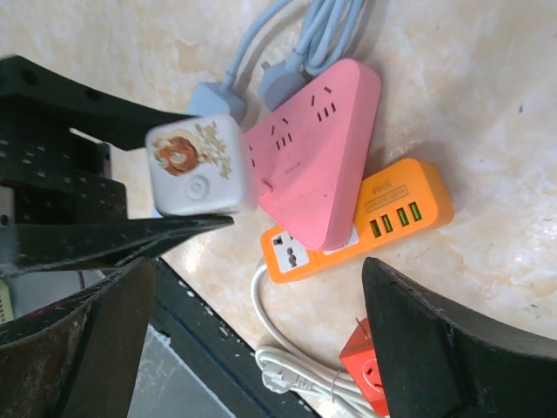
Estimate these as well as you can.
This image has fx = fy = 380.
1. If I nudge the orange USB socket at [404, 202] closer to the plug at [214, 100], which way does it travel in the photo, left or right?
left
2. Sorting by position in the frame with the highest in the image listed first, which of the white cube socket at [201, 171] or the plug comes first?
the plug
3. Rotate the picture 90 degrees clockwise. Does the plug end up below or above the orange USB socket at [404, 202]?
above
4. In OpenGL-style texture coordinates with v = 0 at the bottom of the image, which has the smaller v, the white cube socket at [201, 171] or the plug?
the white cube socket
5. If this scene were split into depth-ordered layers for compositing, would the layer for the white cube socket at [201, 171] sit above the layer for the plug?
yes
